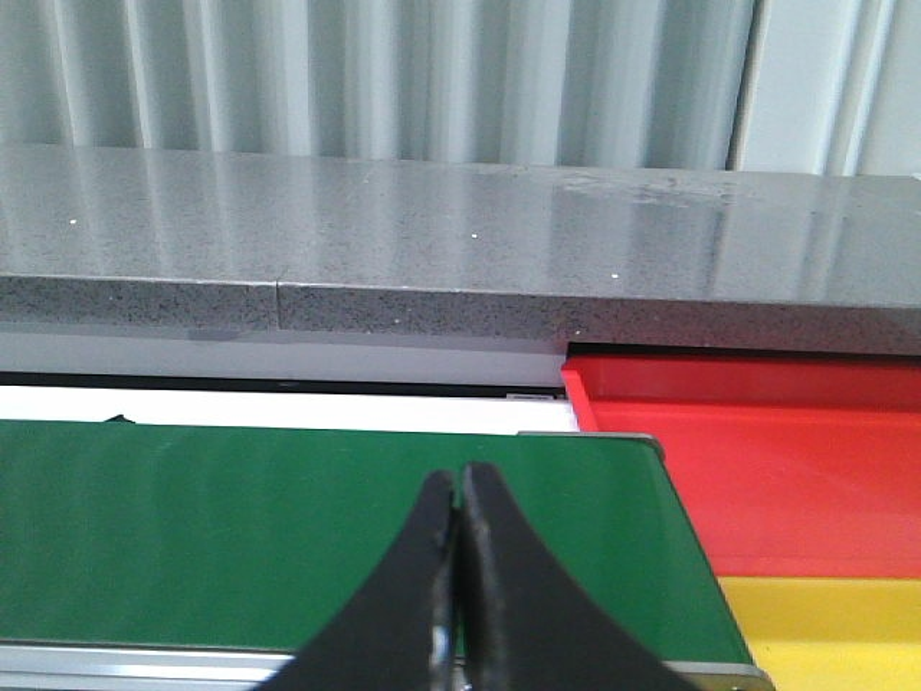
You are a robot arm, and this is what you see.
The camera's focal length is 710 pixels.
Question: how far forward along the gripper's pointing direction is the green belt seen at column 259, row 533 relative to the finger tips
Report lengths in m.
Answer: 0.156 m

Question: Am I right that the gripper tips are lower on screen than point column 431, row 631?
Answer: no

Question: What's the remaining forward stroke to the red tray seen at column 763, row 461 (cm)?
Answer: 33.0 cm

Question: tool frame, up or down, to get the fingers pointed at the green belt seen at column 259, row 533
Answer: down

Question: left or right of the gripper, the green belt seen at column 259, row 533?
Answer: left

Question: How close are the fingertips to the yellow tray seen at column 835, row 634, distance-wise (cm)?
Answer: 30.8 cm

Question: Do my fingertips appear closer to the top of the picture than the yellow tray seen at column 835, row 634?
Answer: yes

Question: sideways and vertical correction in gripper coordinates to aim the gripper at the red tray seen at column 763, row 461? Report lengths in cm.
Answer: right 20.5 cm; down 18.6 cm

